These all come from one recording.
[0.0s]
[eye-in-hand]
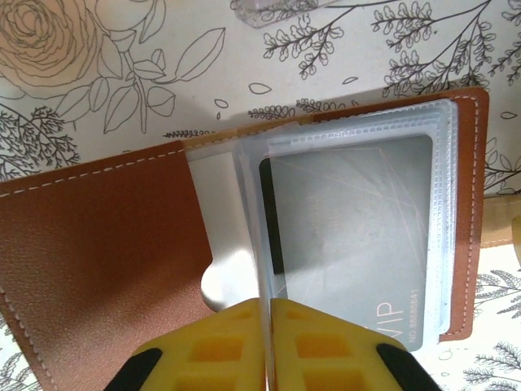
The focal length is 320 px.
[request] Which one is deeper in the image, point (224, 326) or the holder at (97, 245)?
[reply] the holder at (97, 245)
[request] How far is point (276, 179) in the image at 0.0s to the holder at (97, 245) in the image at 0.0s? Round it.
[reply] 6 centimeters
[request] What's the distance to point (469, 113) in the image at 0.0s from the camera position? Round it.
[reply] 10 centimeters
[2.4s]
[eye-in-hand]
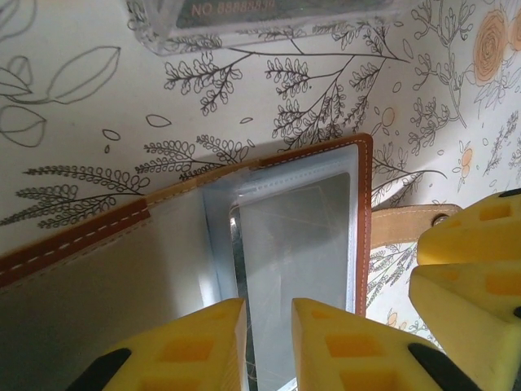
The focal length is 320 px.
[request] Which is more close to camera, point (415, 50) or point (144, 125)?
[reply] point (144, 125)
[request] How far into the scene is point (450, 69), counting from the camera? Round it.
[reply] 17 centimeters
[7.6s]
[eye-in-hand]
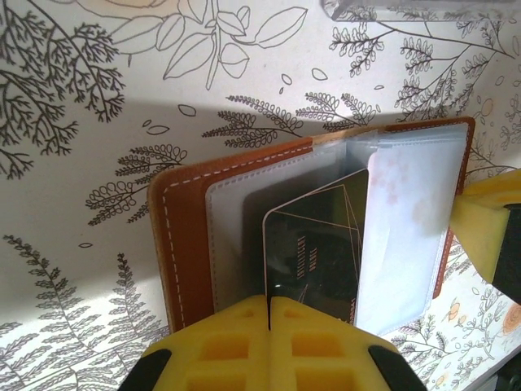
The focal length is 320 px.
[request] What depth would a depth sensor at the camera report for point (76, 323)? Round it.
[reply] 10 centimeters
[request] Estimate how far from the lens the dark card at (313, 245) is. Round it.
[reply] 10 centimeters
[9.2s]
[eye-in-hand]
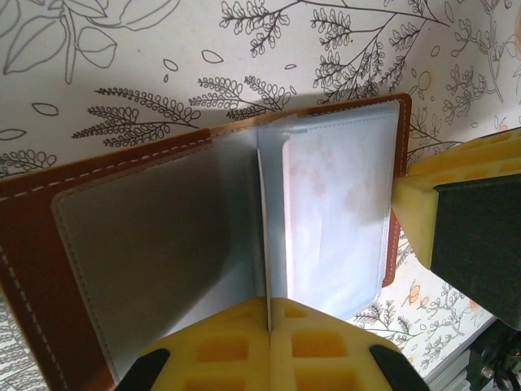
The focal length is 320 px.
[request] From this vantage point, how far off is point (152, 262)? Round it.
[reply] 10 centimeters
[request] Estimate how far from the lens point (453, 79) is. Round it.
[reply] 16 centimeters
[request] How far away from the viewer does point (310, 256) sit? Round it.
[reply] 12 centimeters
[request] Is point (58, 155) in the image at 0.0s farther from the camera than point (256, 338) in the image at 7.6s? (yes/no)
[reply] yes
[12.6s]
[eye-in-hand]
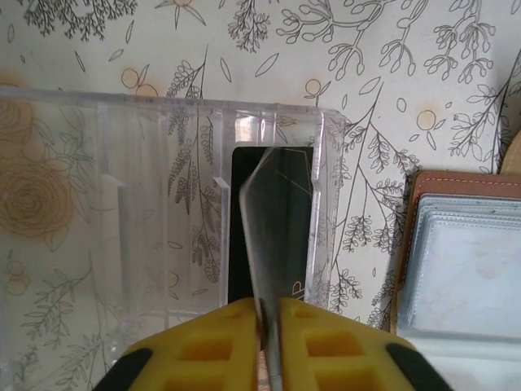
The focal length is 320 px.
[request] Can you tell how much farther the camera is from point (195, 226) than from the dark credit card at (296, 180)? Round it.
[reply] 4 centimeters
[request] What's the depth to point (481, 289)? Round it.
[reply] 15 centimeters
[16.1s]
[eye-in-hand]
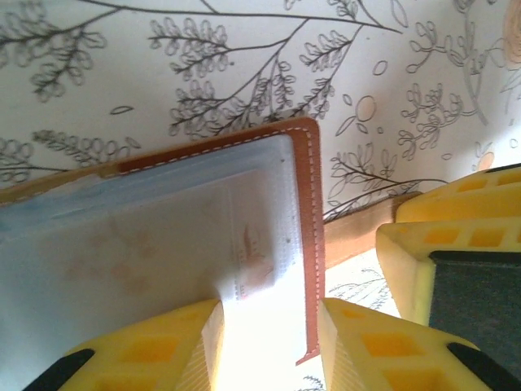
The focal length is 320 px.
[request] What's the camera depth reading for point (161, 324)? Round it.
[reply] 7 centimeters
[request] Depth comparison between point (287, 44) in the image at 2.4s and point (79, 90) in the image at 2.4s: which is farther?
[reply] point (287, 44) in the image at 2.4s
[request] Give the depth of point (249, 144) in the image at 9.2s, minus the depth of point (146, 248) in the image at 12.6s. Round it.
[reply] -5 centimeters
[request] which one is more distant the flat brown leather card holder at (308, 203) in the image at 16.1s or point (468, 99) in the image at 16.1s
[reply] point (468, 99) in the image at 16.1s
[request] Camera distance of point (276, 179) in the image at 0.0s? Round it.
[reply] 10 centimeters
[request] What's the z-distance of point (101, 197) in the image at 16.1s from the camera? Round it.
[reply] 7 centimeters
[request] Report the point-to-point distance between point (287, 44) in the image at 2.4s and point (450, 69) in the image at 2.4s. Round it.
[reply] 11 centimeters
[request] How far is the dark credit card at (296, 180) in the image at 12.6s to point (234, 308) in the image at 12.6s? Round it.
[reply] 5 centimeters
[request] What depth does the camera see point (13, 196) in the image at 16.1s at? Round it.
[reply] 7 centimeters
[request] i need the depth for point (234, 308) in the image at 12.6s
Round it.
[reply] 8 centimeters
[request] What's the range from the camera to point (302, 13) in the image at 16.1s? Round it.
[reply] 9 centimeters
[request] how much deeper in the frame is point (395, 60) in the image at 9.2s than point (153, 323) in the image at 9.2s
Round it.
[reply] 3 centimeters
